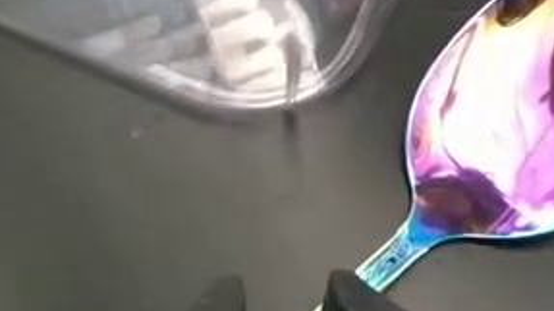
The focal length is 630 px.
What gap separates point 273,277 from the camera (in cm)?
11.8

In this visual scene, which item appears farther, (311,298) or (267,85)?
(267,85)

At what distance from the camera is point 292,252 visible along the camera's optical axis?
121mm

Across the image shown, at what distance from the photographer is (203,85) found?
139 millimetres

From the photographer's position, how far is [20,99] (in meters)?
0.140

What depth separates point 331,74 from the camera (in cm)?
13.9

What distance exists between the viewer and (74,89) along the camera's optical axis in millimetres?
141

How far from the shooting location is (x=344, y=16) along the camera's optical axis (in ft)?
0.477

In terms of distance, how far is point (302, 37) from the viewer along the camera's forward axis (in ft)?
0.469

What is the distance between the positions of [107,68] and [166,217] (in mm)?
39

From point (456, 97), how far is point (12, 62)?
0.100 metres

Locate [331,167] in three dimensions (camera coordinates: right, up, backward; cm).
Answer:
(1.1, -0.3, -12.9)

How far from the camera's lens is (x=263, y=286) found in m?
0.117

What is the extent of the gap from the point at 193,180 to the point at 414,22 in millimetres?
61

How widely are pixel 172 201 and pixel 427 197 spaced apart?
0.051 meters

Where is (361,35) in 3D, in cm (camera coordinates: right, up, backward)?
(1.8, 2.6, -14.3)

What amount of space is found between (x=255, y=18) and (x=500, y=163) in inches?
2.41

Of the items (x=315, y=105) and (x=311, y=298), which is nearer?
(x=311, y=298)

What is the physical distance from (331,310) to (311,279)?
13 mm

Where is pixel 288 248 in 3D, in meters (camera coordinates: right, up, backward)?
(0.002, -0.018, -0.121)
